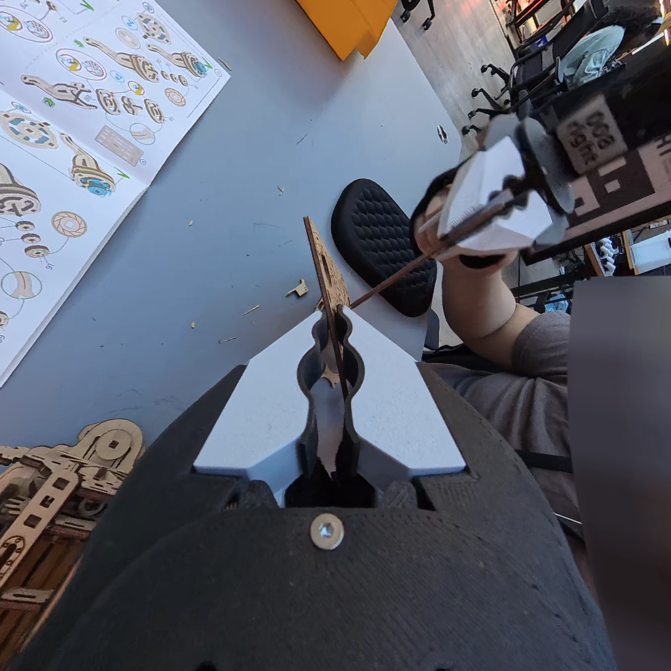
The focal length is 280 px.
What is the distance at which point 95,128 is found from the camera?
0.612 feet

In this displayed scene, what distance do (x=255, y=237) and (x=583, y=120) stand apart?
0.255 meters

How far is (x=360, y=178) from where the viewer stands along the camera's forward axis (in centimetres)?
36.5

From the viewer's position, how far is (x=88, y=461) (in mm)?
139

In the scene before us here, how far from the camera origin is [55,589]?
104 millimetres

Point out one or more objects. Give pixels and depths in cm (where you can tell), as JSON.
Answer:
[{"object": "grey worktop", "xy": [236, 217], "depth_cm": 24.6}, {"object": "yellow bin", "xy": [341, 25], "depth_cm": 34.1}, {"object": "thin wooden strip", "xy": [402, 275]}, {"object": "partly built wooden model", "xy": [62, 490], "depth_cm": 10.2}, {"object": "laser-cut wooden sheet", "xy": [325, 268], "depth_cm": 14.4}]

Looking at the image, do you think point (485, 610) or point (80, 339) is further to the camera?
point (80, 339)

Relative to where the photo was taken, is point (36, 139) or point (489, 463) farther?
point (36, 139)

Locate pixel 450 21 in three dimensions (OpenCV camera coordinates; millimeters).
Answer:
(1178, -3210, 2881)

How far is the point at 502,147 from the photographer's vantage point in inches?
6.64

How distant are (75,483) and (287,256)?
0.221 metres

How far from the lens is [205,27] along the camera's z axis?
25.5cm

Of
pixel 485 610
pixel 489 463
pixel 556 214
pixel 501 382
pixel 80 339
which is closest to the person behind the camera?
pixel 485 610

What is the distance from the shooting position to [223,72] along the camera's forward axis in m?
0.259

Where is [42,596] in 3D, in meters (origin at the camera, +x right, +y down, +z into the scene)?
(-0.101, 0.090, 0.097)

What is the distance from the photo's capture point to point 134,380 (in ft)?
0.600

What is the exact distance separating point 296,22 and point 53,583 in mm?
517

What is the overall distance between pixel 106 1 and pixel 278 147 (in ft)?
0.478
